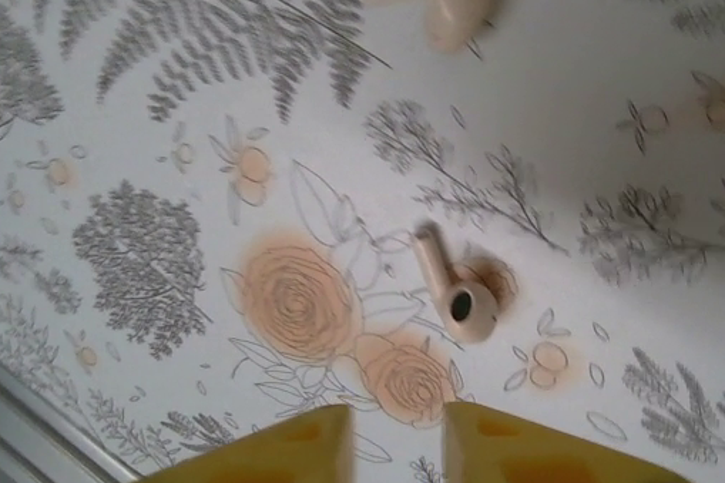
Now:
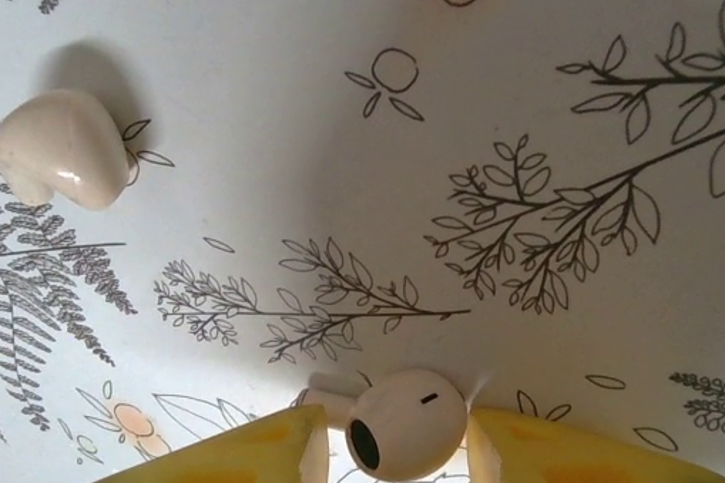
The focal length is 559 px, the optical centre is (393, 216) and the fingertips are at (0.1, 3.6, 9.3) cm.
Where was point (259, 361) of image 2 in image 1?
[406, 193]
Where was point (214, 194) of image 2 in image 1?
[489, 92]
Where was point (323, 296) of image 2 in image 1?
[493, 189]
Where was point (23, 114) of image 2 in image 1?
out of view
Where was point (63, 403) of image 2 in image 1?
[200, 115]
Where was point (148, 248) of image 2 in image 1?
[405, 82]
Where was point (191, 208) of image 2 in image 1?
[464, 87]
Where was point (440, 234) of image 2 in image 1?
[593, 206]
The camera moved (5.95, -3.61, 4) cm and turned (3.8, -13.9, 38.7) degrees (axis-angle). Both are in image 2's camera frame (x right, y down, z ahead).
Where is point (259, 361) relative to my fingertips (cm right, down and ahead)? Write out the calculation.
Match in image 1: (406, 193)
Lens distortion: small
With the camera's turn undone = (406, 193) rotated by (-3.8, 13.9, -38.7) degrees = (529, 179)
Shift in x = 529 − 259 = 270 px
Pixels from centre = 529 − 393 = 136 px
Depth = (focal length × move right − pixels from centre × move ahead) ÷ shift = (559 × 5.95 − 136 × 4) ÷ 270 = (3326.05 − 544) ÷ 270 = 2782.05 ÷ 270 = 10.3 cm
Right of the camera = (x − centre x) × depth ÷ focal length = (259 − 393) × 10.3 ÷ 559 = -2.5 cm
Down from the camera = (y − centre y) × depth ÷ focal length = (361 − 216) × 10.3 ÷ 559 = 2.7 cm
Offset = (right, down, depth) − fingertips = (-2.5, 2.7, 10.3) − (0.1, 3.6, 9.3) = (-2.6, -0.9, 1.0) cm
Between the fingers? maybe
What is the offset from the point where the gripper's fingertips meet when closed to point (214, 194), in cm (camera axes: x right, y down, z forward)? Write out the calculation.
Match in image 1: (489, 92)
Lens distortion: small
With the camera's turn undone = (489, 92) rotated by (-3.8, 13.9, -38.7) degrees = (530, 43)
Shift in x = 530 − 214 = 316 px
Pixels from centre = 530 − 393 = 137 px
Depth = (focal length × move right − pixels from centre × move ahead) ÷ shift = (559 × 5.95 − 137 × 4) ÷ 316 = (3326.05 − 548) ÷ 316 = 2778.05 ÷ 316 = 8.8 cm
Right of the camera = (x − centre x) × depth ÷ focal length = (214 − 393) × 8.8 ÷ 559 = -2.8 cm
Down from the camera = (y − centre y) × depth ÷ focal length = (194 − 216) × 8.8 ÷ 559 = -0.3 cm
Offset = (right, down, depth) − fingertips = (-2.8, -0.3, 8.8) − (0.1, 3.6, 9.3) = (-2.9, -3.9, -0.5) cm
Between the fingers? no
